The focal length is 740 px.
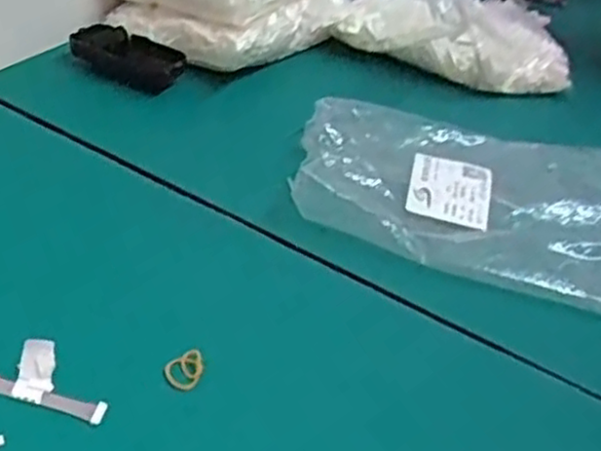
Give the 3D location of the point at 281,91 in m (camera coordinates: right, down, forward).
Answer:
(-0.020, -0.131, 0.729)

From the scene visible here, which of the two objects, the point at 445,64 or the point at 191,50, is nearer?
the point at 191,50

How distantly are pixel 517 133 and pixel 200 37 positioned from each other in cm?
33.4

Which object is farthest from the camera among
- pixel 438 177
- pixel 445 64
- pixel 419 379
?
pixel 445 64

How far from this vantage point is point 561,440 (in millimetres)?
492

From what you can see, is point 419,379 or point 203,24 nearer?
point 419,379

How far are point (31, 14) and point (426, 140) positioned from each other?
369 millimetres

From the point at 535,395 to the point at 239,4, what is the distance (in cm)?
41.9

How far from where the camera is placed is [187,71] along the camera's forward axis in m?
0.706

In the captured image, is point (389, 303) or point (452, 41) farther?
point (452, 41)

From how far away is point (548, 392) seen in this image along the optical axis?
1.561ft

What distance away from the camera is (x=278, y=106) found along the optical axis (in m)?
0.705

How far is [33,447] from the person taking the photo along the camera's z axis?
361 millimetres

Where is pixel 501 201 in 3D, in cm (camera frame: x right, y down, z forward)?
(15.4, -1.9, 60.6)

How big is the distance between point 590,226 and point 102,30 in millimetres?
451

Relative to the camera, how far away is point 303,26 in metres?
0.769

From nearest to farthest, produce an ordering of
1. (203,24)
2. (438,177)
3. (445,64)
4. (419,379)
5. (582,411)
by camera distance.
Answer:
(582,411) < (419,379) < (438,177) < (203,24) < (445,64)

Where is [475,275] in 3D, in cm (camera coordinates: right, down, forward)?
(11.6, 3.4, 52.1)

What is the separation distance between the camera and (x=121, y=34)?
682 mm

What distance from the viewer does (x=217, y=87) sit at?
0.701 m

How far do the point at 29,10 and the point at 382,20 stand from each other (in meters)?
0.360

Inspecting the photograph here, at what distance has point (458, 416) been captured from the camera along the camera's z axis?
0.528 metres

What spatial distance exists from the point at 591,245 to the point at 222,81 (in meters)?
0.350
